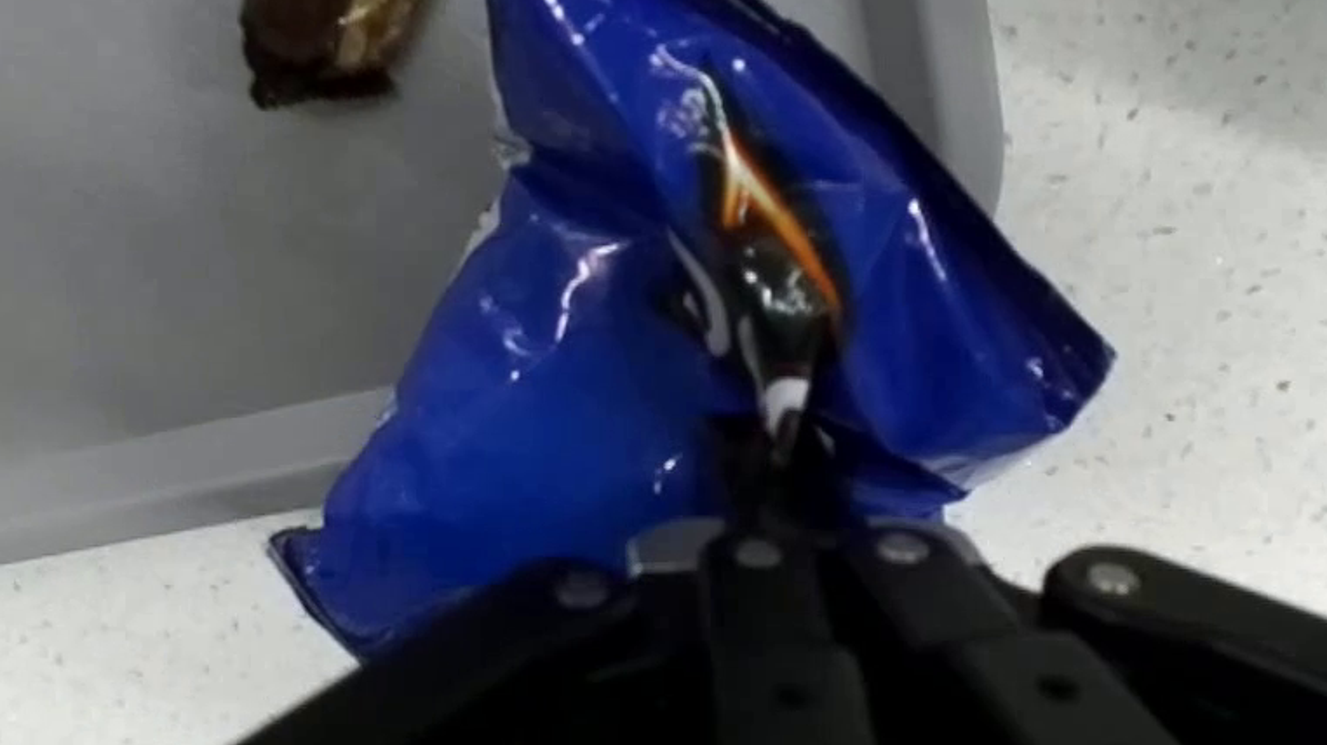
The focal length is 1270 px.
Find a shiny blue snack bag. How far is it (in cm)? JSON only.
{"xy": [735, 265], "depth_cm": 14.1}
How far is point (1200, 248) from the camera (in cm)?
26.1
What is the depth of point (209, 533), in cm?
32.9
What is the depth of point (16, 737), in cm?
37.3
